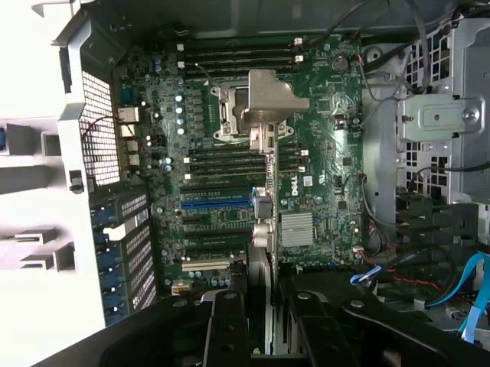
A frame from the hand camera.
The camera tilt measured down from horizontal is 84 deg.
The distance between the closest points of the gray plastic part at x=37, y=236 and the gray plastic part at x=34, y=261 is 19 mm.
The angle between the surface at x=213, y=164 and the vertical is 87 deg.
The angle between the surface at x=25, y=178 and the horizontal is 86 deg.
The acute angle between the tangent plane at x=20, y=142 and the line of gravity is 2 deg.
